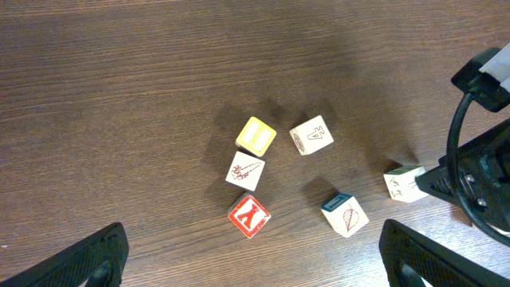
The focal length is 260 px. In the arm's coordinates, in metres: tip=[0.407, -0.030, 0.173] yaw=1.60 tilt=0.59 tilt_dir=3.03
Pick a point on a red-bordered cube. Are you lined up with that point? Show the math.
Red-bordered cube: pixel (249, 214)
Going straight down, the gripper lands at: (239, 198)
Offset right in the image: about 0.009 m
Offset up in the image: about -0.014 m
Image right, in the arm's axes = (cos(yaw), sin(yaw)) = (cos(1.60), sin(1.60)) = (-0.029, 1.000)
Image up, in the arm's axes = (-sin(yaw), cos(yaw)) = (-1.000, -0.029)
Move = offset right * image right + offset up * image up = 0.009 * (-0.029, 1.000) + (-0.014) * (-1.000, -0.029) = (0.014, 0.009) m
Goal = tip + move = (0.407, -0.030) + (0.014, 0.009) = (0.421, -0.021) m
Length of the move = sqrt(0.014^2 + 0.009^2) = 0.017 m
Lined up (within 0.02 m)? 0.017 < 0.02, so yes
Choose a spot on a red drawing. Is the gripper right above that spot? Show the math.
Red drawing: pixel (240, 175)
Going straight down, the gripper lands at: (239, 198)
Offset right in the image: about 0.000 m
Offset up in the image: about 0.023 m
Image right, in the arm's axes = (cos(yaw), sin(yaw)) = (cos(1.60), sin(1.60)) = (-0.029, 1.000)
Image up, in the arm's axes = (-sin(yaw), cos(yaw)) = (-1.000, -0.029)
Move = offset right * image right + offset up * image up = 0.000 * (-0.029, 1.000) + 0.023 * (-1.000, -0.029) = (-0.023, -0.001) m
Goal = tip + move = (0.407, -0.030) + (-0.023, -0.001) = (0.384, -0.031) m
Length of the move = sqrt((-0.023)^2 + (-0.001)^2) = 0.023 m
Lined up (within 0.02 m)? 0.023 >= 0.02, so no
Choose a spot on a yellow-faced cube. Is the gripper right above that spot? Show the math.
Yellow-faced cube: pixel (256, 138)
Going straight down, the gripper lands at: (239, 198)
Offset right in the image: about 0.014 m
Offset up in the image: about 0.059 m
Image right, in the arm's axes = (cos(yaw), sin(yaw)) = (cos(1.60), sin(1.60)) = (-0.029, 1.000)
Image up, in the arm's axes = (-sin(yaw), cos(yaw)) = (-1.000, -0.029)
Move = offset right * image right + offset up * image up = 0.014 * (-0.029, 1.000) + 0.059 * (-1.000, -0.029) = (-0.059, 0.012) m
Goal = tip + move = (0.407, -0.030) + (-0.059, 0.012) = (0.348, -0.018) m
Length of the move = sqrt((-0.059)^2 + 0.012^2) = 0.060 m
Lined up (within 0.02 m)? 0.060 >= 0.02, so no
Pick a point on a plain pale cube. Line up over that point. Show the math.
Plain pale cube: pixel (311, 135)
Going straight down, the gripper lands at: (239, 198)
Offset right in the image: about 0.070 m
Offset up in the image: about 0.064 m
Image right, in the arm's axes = (cos(yaw), sin(yaw)) = (cos(1.60), sin(1.60)) = (-0.029, 1.000)
Image up, in the arm's axes = (-sin(yaw), cos(yaw)) = (-1.000, -0.029)
Move = offset right * image right + offset up * image up = 0.070 * (-0.029, 1.000) + 0.064 * (-1.000, -0.029) = (-0.066, 0.068) m
Goal = tip + move = (0.407, -0.030) + (-0.066, 0.068) = (0.341, 0.038) m
Length of the move = sqrt((-0.066)^2 + 0.068^2) = 0.095 m
Lined up before moving (within 0.02 m)? 0.095 >= 0.02, so no
